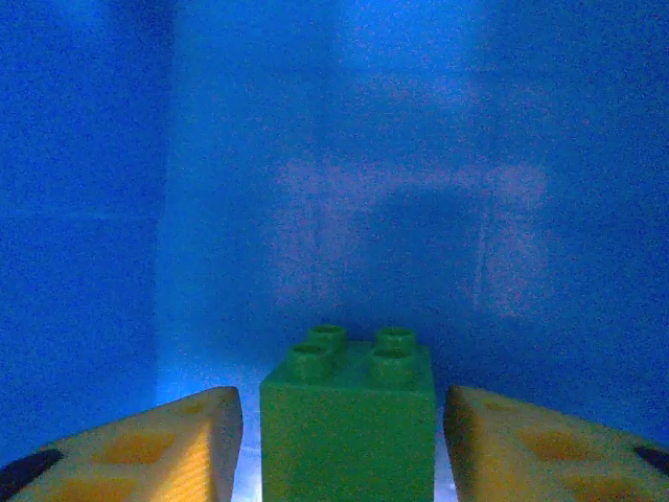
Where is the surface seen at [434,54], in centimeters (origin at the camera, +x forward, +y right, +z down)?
(9.5, 2.3, -4.7)

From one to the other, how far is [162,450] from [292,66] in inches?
3.44

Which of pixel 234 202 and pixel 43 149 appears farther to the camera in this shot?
pixel 234 202

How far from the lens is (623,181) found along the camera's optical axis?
0.291 feet

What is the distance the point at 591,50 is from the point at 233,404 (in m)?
0.109

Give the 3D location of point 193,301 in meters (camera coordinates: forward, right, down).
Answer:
(0.110, -0.038, 0.013)

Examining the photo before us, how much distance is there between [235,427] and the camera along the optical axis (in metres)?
0.088

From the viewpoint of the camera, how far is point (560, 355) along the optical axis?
0.095 metres

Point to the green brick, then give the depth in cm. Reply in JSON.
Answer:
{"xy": [348, 424], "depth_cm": 7.1}

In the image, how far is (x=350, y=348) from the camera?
9.4 centimetres

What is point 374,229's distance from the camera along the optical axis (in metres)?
0.101

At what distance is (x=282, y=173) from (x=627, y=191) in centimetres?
7.9

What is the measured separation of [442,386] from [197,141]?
3.49 inches

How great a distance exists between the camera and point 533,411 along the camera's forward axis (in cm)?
7.5

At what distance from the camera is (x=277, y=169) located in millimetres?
104

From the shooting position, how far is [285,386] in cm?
7.3
